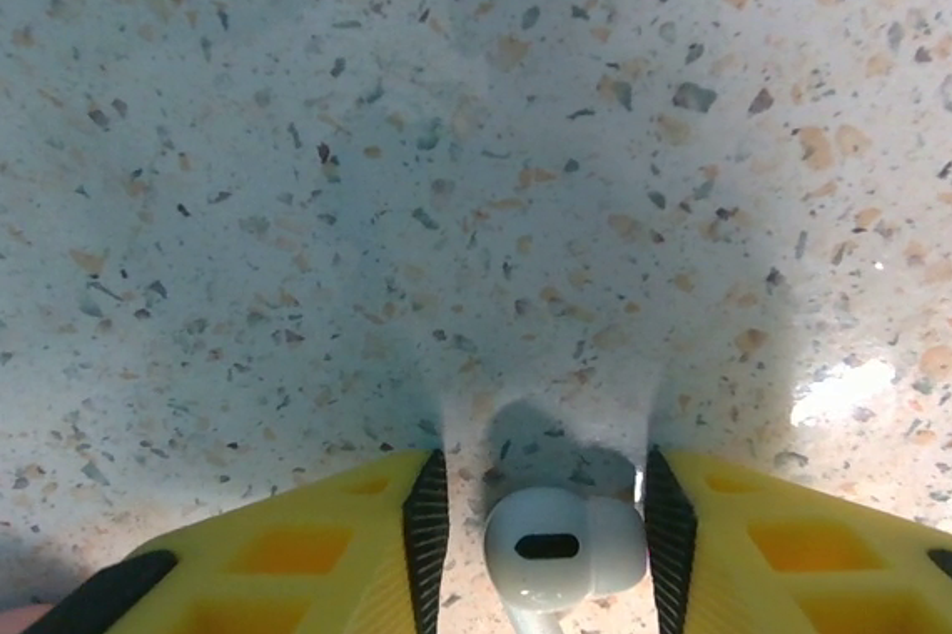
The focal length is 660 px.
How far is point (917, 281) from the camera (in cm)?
8.1
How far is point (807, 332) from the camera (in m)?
0.084
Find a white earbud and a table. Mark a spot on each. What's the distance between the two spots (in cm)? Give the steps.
White earbud: pixel (565, 546), depth: about 8.3 cm
Table: pixel (501, 85), depth: about 7.6 cm
Difference across the image: about 5.7 cm
Depth difference = 8.3 - 7.6 = 0.7 cm
Straight-line distance = sqrt(difference across the image^2 + depth difference^2) = sqrt(5.7^2 + 0.7^2) = 5.7 cm
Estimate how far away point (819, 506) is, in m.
0.071
